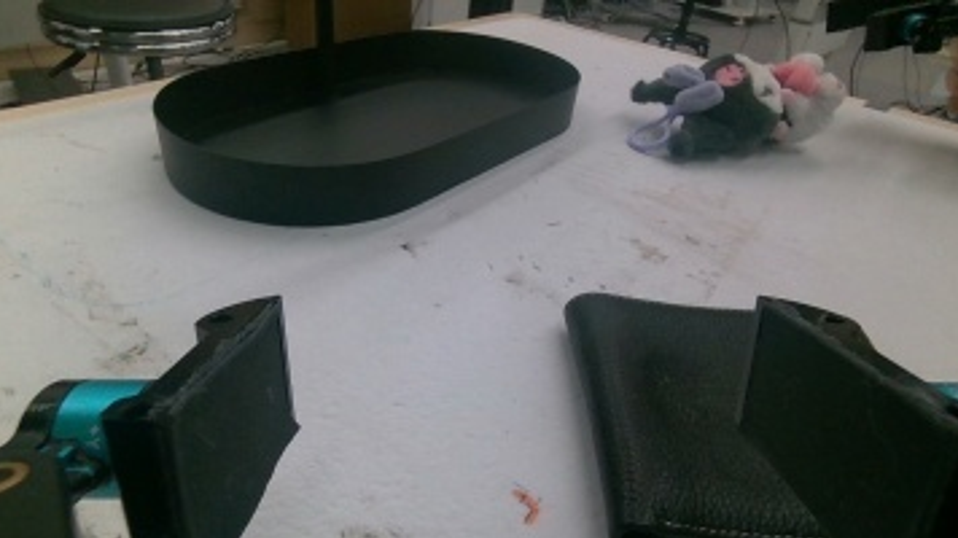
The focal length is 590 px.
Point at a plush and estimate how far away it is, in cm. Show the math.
Location: (741, 103)
Endpoints: (666, 106), (835, 106)
Size in the image = 835 − 666 = 169 px
Real size ≈ 11.3 cm
Depth = focal length × real size / size in the image = 590 × 11.3 / 169 = 39.4 cm
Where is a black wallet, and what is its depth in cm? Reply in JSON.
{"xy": [698, 496], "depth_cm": 16.0}
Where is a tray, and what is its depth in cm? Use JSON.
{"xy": [318, 138], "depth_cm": 34.6}
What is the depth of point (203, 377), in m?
0.07
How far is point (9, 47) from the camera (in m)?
1.83
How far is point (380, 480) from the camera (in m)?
0.17
